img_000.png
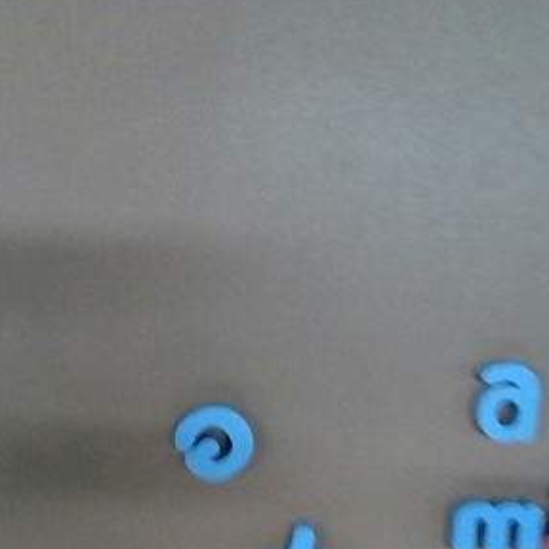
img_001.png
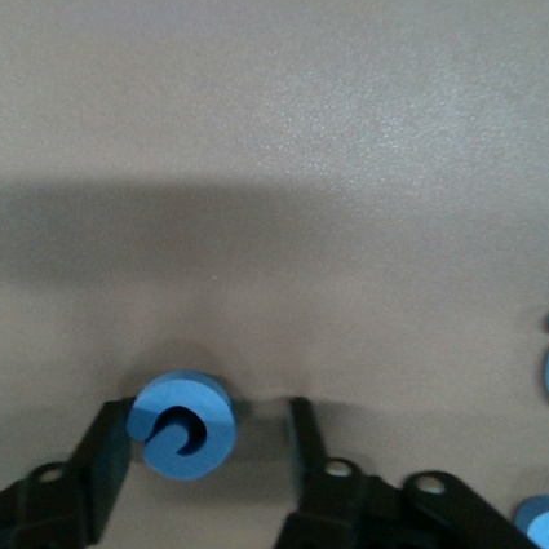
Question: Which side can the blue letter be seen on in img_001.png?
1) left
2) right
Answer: 1

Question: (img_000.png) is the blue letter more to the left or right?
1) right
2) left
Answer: 1

